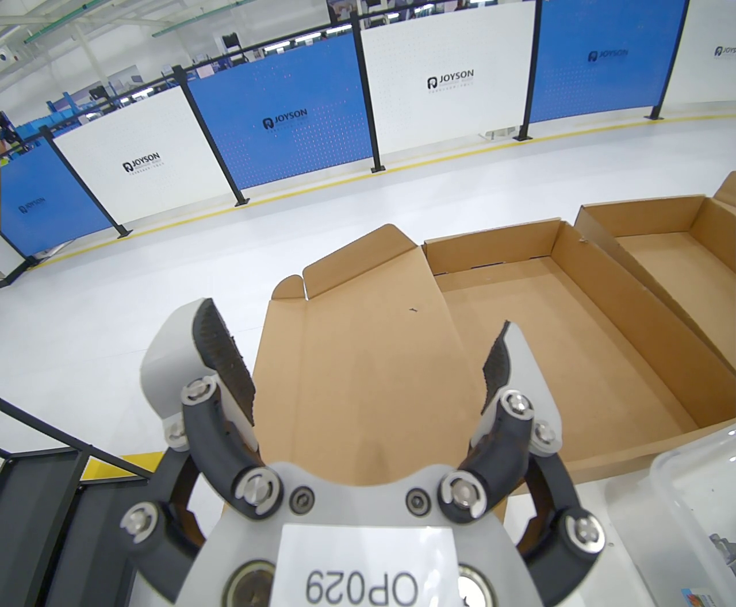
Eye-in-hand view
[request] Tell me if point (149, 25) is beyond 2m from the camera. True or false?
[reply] True.
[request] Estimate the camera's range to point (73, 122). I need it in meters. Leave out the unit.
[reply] 2.09
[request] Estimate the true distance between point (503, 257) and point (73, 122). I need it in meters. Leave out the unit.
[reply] 3.48
